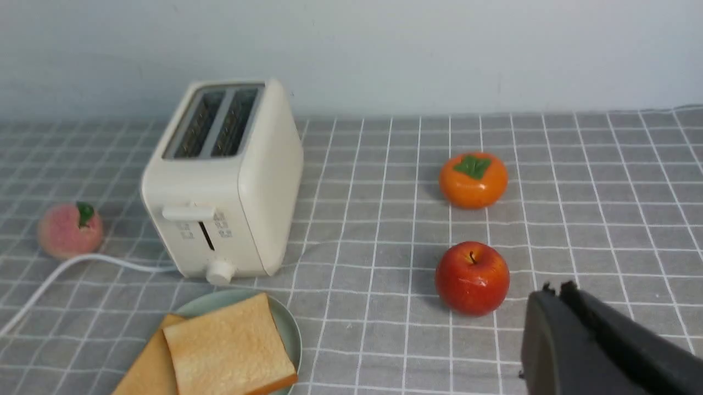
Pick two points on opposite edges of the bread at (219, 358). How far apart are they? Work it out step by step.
Physical size ≈ 10.7 cm
Opposite edges: (175, 375), (280, 337)
Apparent size = sqrt((280 - 175)^2 + (375 - 337)^2) = 112 px
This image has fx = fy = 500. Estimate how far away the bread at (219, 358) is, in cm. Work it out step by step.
Depth = focal length * physical size / apparent size = 500 * 10.7 / 112 = 47.8 cm
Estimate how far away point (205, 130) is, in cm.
59.9
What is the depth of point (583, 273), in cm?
57.9
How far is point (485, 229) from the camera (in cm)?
64.5
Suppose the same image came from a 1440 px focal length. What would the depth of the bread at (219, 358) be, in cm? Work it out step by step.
Depth = focal length * physical size / apparent size = 1440 * 10.7 / 112 = 137.6 cm
